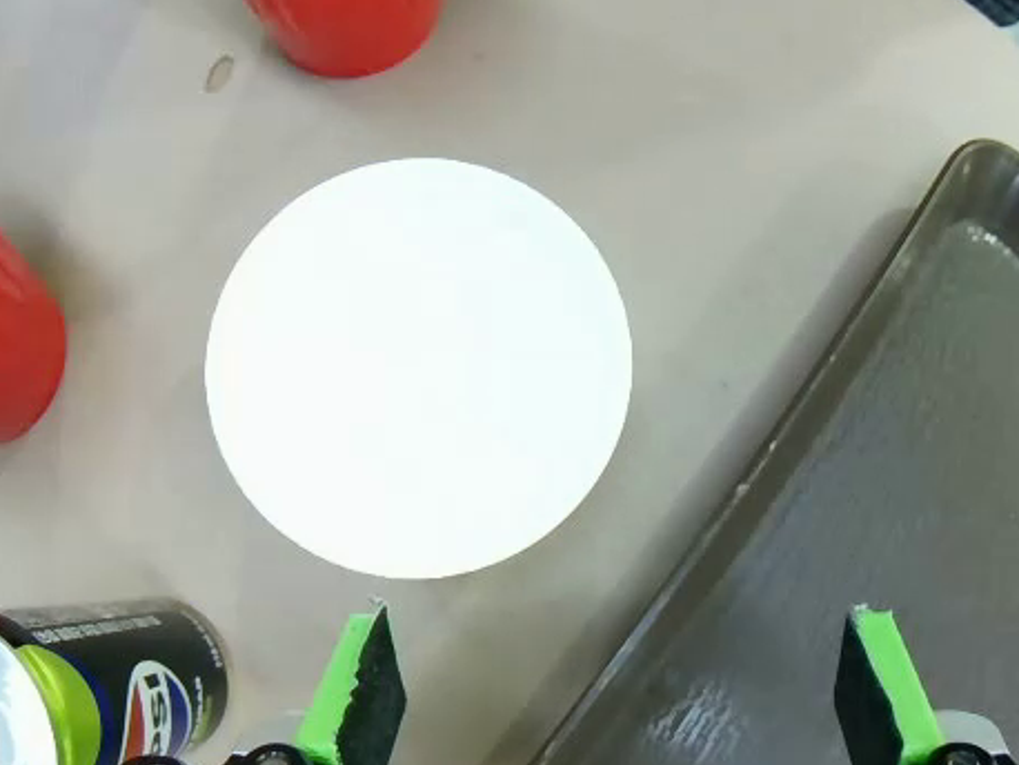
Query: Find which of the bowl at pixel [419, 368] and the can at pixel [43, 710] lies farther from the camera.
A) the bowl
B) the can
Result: A
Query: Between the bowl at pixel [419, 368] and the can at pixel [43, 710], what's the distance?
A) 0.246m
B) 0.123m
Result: B
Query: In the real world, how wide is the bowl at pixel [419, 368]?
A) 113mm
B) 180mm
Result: A
